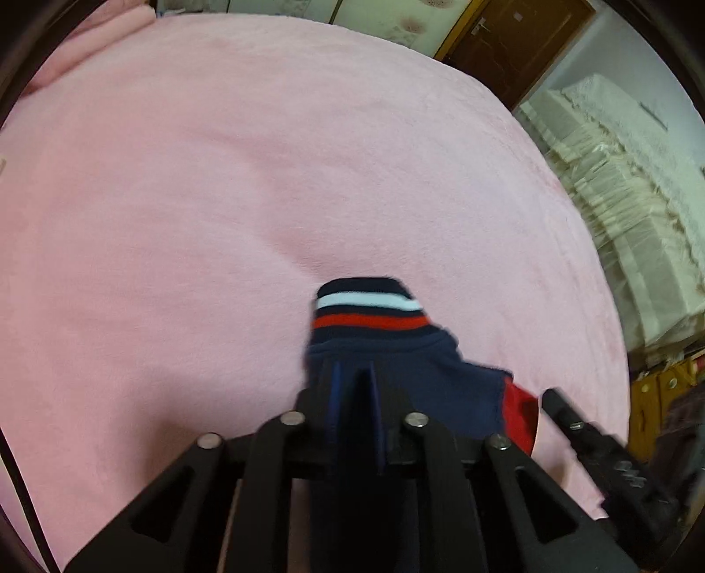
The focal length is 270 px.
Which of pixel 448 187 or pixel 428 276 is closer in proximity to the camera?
pixel 428 276

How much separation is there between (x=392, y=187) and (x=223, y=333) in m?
0.216

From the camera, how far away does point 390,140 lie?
12.37 inches

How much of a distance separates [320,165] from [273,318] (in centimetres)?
16.8

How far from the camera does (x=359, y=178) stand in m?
0.257

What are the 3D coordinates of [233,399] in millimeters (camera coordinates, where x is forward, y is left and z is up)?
(138, 67, -56)

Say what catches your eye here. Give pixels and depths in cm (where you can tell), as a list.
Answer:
- pink bed (220, 198): 19.6 cm
- navy garment (396, 366)
- brown door (515, 39)

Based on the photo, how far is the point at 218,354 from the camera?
146 millimetres

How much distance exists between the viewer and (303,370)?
0.159 meters

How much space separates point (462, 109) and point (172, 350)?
28.31 inches

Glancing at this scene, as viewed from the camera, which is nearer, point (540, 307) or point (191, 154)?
point (191, 154)

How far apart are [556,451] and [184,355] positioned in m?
0.326

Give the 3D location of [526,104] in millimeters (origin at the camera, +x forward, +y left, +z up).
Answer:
(1195, -1182, 1323)

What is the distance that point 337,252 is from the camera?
0.206m

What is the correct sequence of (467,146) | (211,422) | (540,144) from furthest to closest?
1. (540,144)
2. (467,146)
3. (211,422)

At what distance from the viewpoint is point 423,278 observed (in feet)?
0.723

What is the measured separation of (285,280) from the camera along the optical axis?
0.182 metres

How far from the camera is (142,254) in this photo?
0.504 ft
